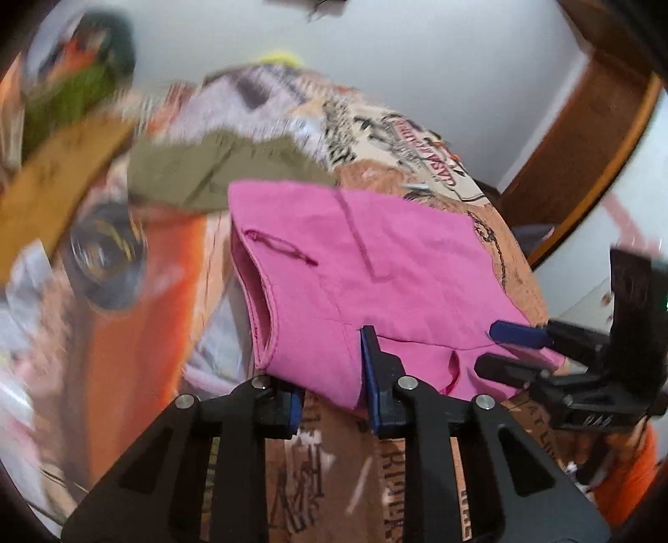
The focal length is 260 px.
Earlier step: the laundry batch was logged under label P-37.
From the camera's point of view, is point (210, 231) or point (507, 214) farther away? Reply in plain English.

Point (507, 214) is further.

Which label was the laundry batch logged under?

P-37

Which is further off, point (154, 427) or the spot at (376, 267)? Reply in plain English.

It's the spot at (376, 267).

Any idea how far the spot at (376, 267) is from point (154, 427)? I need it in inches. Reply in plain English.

About 6.5 in apart.

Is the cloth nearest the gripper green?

No, it is pink.

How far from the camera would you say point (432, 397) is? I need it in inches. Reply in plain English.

Looks like 2.8 in.

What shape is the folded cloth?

Roughly rectangular

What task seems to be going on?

Folding clothes on a bed

